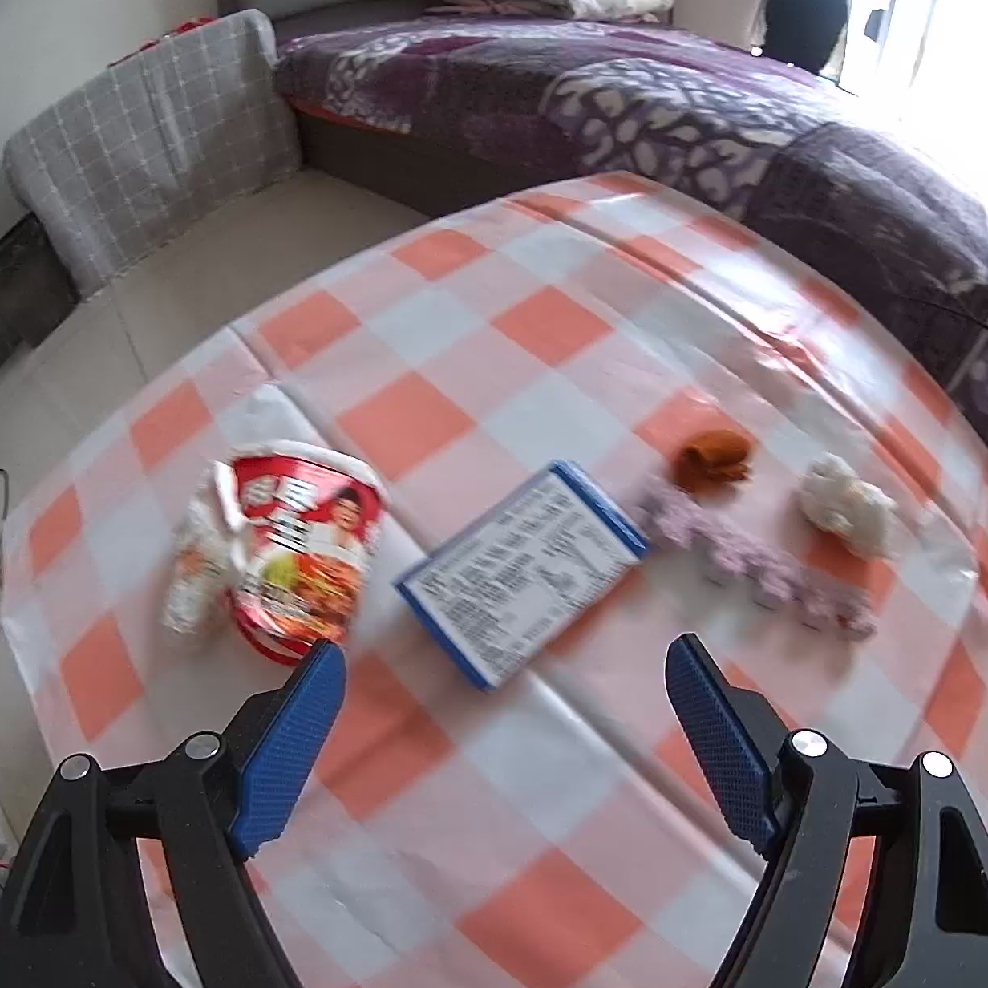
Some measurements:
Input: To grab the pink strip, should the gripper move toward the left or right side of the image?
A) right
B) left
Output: A
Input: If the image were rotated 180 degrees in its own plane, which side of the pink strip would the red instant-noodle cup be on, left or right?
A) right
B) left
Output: A
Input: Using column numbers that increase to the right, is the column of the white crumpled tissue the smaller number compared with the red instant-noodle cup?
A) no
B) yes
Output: A
